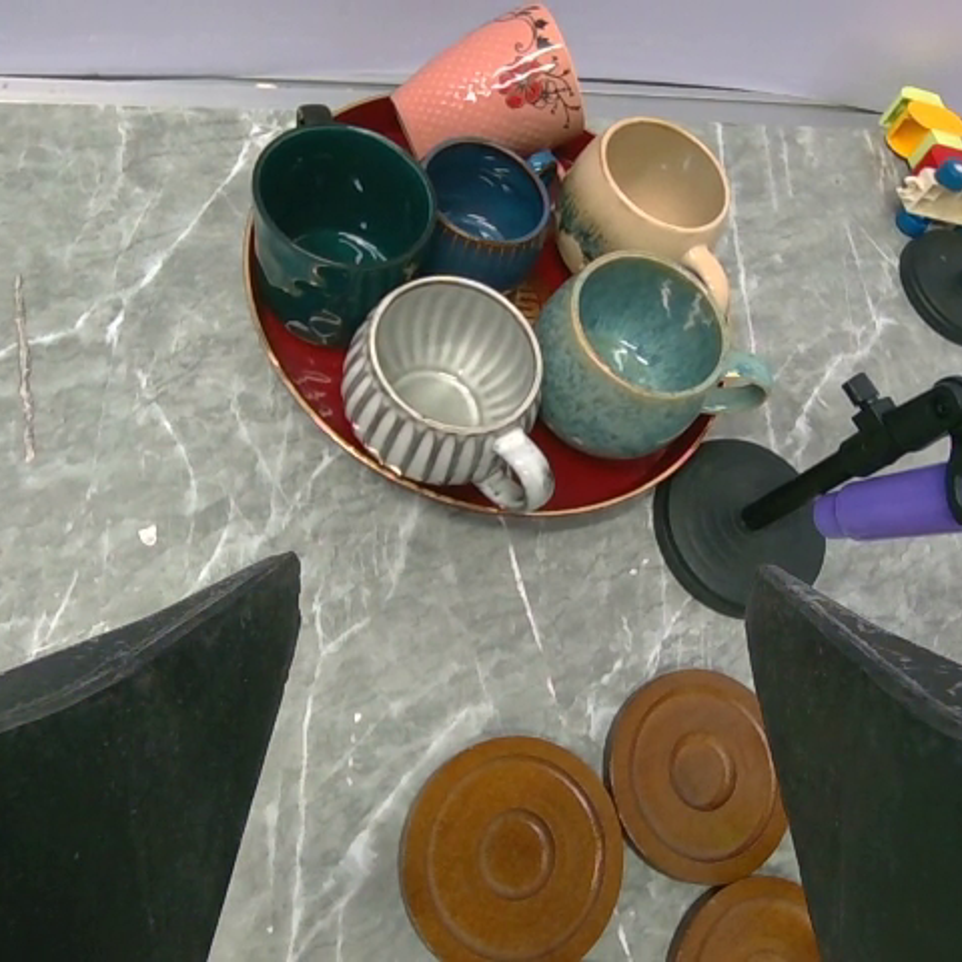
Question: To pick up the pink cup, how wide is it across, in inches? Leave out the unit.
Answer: 2.7

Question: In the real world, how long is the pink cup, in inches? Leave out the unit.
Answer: 4.1

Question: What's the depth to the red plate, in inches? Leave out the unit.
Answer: 18.1

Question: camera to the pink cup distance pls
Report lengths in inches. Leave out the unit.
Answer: 17.8

